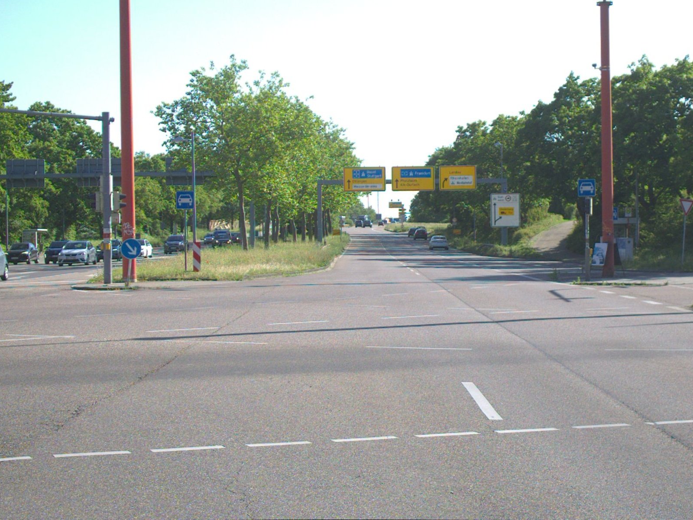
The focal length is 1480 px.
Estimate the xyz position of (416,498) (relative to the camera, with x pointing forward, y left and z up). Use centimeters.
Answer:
(892, -42, -142)

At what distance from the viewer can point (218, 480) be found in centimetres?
970

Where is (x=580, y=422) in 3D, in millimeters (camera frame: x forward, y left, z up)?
(12506, -1970, -1358)

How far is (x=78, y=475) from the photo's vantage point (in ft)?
31.8

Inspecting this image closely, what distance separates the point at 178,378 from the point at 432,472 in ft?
21.9

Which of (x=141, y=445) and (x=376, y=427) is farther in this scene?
(x=376, y=427)

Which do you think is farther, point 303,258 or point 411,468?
point 303,258

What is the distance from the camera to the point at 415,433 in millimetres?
11867

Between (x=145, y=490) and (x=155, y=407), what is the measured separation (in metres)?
4.07

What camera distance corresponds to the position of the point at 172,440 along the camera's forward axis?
37.5 feet

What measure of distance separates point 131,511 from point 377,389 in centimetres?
668

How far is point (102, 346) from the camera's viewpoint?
66.5 feet

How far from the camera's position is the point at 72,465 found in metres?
10.2

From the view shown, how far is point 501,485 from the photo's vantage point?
9.39 meters

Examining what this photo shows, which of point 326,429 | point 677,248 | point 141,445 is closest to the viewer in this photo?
point 141,445

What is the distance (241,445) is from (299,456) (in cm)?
72

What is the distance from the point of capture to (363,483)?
31.3 ft

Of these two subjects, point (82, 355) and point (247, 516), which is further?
point (82, 355)

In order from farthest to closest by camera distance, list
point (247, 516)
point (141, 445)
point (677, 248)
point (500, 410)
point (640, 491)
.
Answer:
point (677, 248)
point (500, 410)
point (141, 445)
point (640, 491)
point (247, 516)

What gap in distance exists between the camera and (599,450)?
35.9 ft

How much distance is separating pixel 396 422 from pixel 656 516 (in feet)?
13.8

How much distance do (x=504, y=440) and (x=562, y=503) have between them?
2.66 meters

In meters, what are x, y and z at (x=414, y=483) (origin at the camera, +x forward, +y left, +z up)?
(9.42, -0.43, -1.41)
